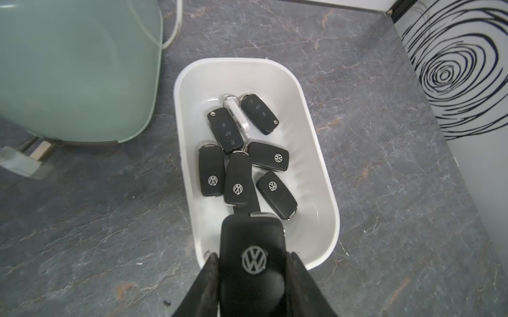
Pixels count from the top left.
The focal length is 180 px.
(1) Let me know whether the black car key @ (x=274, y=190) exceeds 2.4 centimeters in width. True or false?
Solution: True
